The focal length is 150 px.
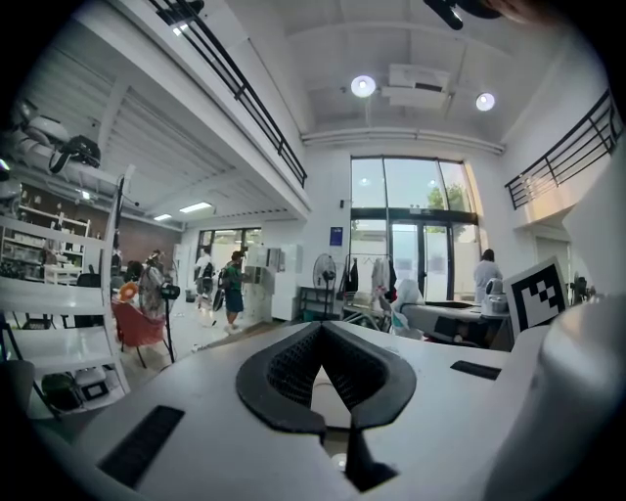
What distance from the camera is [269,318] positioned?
3.111 m

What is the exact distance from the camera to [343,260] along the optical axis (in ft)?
11.188

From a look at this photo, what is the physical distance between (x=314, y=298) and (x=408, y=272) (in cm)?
232.3

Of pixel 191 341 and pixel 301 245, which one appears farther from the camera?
pixel 301 245

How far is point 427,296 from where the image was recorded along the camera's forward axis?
301.8 cm

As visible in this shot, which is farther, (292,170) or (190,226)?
(190,226)

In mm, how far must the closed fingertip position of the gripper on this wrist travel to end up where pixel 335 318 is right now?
3420

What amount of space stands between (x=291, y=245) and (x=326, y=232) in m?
0.891

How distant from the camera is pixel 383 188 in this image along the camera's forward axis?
358.0cm

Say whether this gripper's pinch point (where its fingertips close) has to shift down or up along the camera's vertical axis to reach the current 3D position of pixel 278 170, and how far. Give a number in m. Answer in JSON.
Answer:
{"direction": "up", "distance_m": 1.347}

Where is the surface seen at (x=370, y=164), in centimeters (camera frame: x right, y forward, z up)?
(153.4, 378.0, 244.3)

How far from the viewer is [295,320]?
3.022m

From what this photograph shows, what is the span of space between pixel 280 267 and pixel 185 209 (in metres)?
2.792

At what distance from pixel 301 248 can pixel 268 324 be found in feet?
6.275

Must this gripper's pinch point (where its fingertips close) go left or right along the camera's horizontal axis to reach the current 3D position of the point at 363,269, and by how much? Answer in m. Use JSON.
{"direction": "right", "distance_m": 1.086}

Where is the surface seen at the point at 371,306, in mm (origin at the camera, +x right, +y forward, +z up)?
(1082, 2741, -1129)

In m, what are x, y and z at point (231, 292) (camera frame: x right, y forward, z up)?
(-1.741, 2.727, -0.862)

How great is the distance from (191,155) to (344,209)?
3312 millimetres

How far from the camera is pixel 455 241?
295.8cm

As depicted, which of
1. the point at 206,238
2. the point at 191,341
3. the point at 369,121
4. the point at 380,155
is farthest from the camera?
the point at 206,238

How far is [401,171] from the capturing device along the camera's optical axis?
354.2 centimetres

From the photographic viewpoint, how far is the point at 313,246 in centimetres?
363.2

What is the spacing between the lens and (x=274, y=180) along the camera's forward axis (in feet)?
7.313

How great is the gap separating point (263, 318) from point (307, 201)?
2.966 m

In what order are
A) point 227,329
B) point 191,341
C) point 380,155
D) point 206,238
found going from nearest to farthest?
point 191,341, point 227,329, point 380,155, point 206,238

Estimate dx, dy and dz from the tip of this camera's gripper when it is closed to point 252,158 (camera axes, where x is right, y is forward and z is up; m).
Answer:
(-0.848, 1.575, 1.267)
